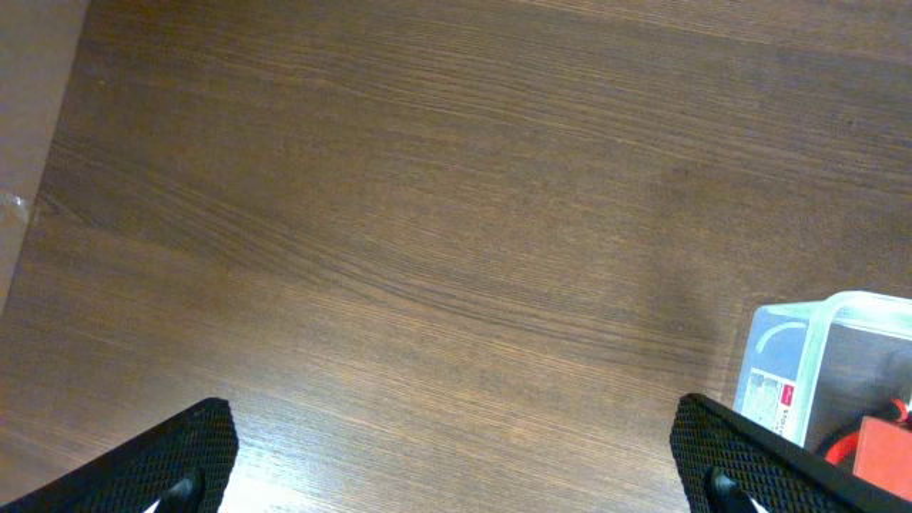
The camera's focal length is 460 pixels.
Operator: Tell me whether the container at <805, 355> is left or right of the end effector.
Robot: right
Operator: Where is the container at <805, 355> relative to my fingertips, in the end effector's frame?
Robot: right by 19.5 cm, then down by 8.9 cm, then forward by 13.5 cm
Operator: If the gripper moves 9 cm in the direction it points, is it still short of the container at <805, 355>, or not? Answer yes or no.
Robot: yes
